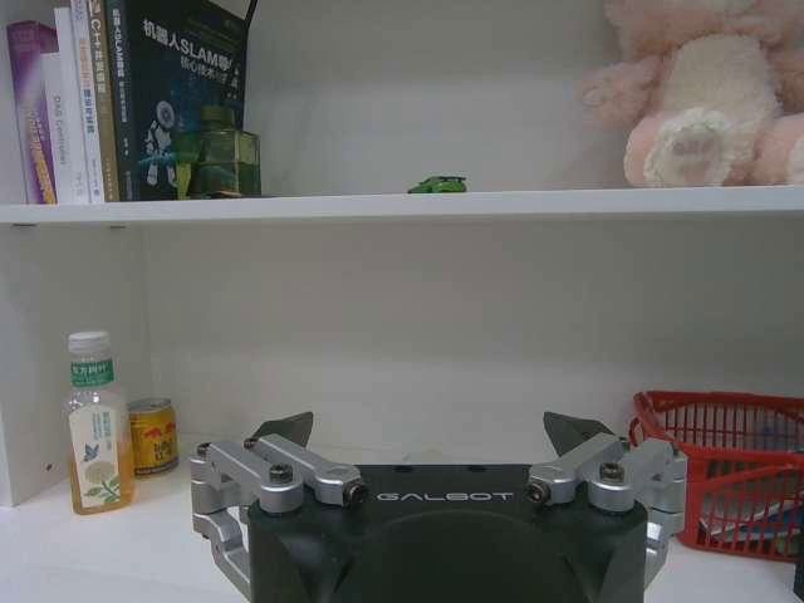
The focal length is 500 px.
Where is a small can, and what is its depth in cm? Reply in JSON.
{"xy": [153, 435], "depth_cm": 63.1}
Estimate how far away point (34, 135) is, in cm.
56.7
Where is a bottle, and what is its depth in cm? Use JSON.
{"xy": [99, 425], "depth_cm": 54.6}
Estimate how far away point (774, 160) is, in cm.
41.0
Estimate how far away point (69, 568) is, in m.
0.47
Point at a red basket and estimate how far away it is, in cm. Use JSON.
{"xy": [730, 471], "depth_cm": 44.9}
